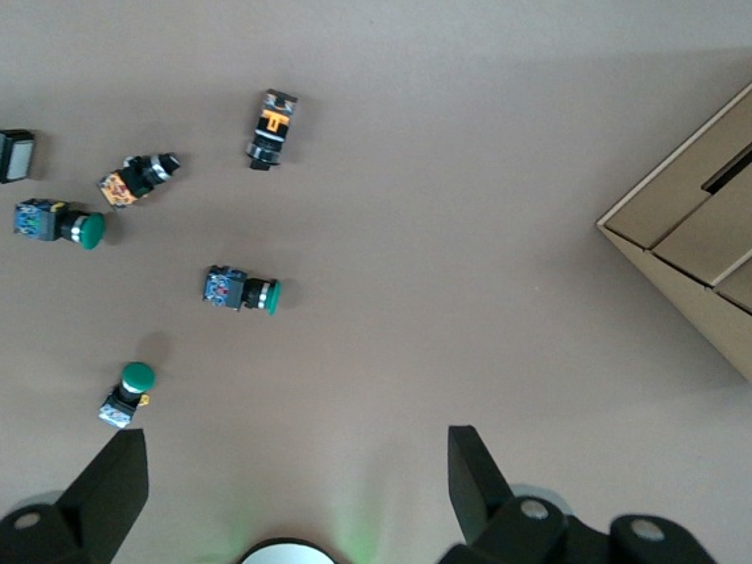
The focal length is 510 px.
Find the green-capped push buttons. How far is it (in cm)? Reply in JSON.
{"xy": [242, 290], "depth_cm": 54.7}
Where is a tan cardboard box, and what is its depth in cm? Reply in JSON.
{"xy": [699, 248], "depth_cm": 42.2}
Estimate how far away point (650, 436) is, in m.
0.655
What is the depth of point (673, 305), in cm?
58.8
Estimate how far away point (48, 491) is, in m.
0.670
